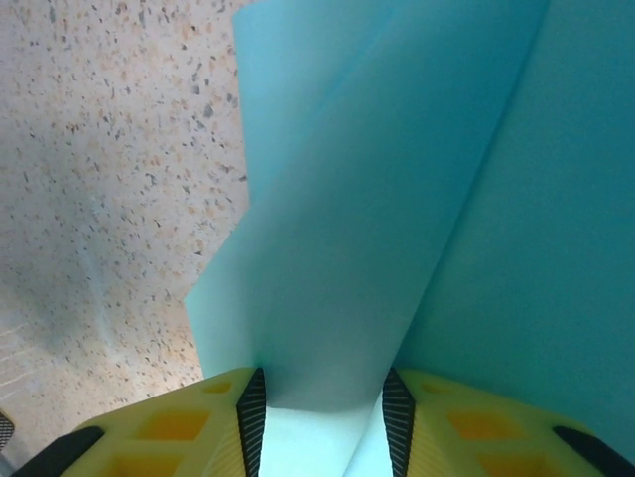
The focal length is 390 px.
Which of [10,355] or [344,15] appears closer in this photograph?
[344,15]

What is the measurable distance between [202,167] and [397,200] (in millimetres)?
62

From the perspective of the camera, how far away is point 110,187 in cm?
14.6

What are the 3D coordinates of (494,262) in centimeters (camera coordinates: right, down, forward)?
(3.3, 0.4, 7.4)

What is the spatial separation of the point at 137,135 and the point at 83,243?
73mm

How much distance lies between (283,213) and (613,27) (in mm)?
67

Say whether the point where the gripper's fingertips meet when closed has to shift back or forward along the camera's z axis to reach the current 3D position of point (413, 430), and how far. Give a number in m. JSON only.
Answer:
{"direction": "back", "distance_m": 0.025}

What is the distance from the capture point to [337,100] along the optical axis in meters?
0.080

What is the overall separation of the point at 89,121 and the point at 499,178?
5.60 inches

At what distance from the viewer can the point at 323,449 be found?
10.8 centimetres

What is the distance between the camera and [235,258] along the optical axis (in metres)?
0.104

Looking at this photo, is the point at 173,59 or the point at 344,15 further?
the point at 173,59

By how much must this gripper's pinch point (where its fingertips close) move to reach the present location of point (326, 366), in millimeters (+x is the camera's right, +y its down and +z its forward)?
(1, -4, 5)

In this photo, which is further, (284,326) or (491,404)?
(284,326)

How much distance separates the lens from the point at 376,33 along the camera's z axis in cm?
7.3

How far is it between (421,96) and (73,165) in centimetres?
14.8

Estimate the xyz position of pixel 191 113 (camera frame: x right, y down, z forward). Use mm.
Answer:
(-36, -36, 110)

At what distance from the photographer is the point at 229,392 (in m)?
0.076

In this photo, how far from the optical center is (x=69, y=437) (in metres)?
0.061

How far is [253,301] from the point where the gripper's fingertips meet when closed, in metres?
0.028

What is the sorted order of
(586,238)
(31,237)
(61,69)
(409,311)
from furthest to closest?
(31,237) → (61,69) → (409,311) → (586,238)

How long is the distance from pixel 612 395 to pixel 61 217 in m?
0.207

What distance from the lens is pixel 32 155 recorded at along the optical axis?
0.587ft

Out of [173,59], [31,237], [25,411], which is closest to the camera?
[173,59]

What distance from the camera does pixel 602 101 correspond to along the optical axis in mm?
58

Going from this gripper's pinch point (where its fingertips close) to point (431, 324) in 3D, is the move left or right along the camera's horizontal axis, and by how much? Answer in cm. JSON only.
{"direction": "right", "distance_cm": 2.3}

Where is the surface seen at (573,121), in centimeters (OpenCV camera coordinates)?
(4.0, -1.9, 6.1)
